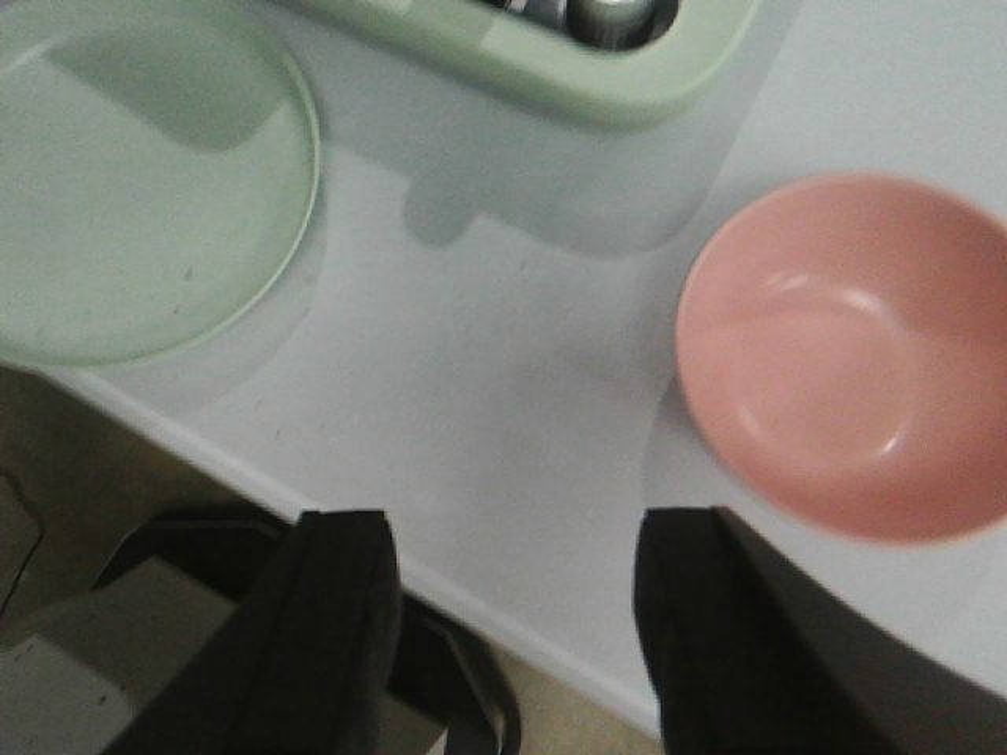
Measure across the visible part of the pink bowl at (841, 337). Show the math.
Actual span ~ 12.4 cm
Edge pixels: (841, 173), (841, 529)
Span in the image = 529 - 173 = 356 px
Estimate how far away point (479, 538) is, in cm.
31.3
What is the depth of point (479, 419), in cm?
32.3
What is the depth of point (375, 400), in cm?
32.6
